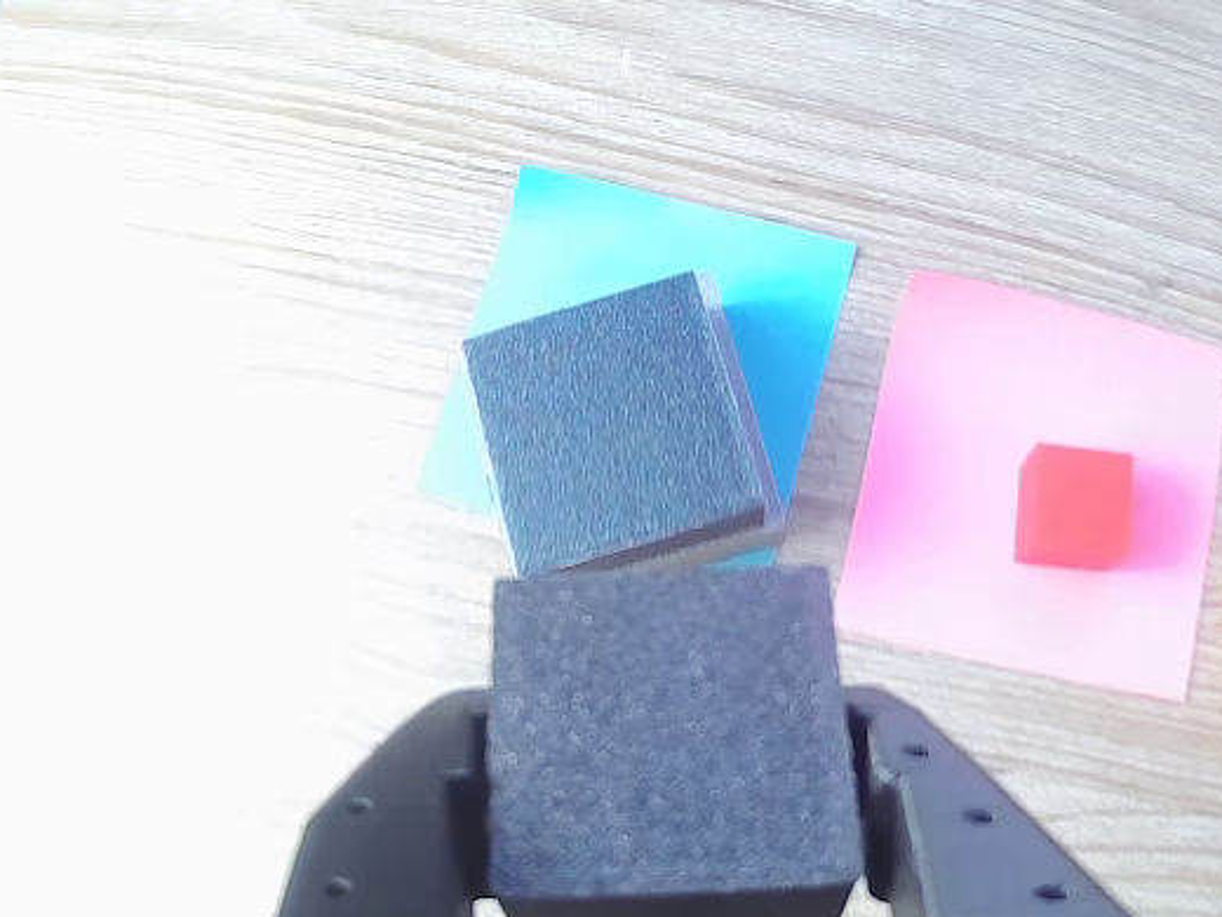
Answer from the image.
- A list sorted from nearest to farthest from the camera puts the pink paper square before the dark block near (659, 713). Is that order wrong or correct?
- Wrong
- Drag the pink paper square horizontally toward the nearest side edge of the frame. Which of its sides is at the back, left or right?
- Left
- I want a half-size crop that includes the pink paper square. Which half do I discard, left or right?
- Left
- Does the pink paper square fall short of being as far from the camera as the dark block near (659, 713)?
- No
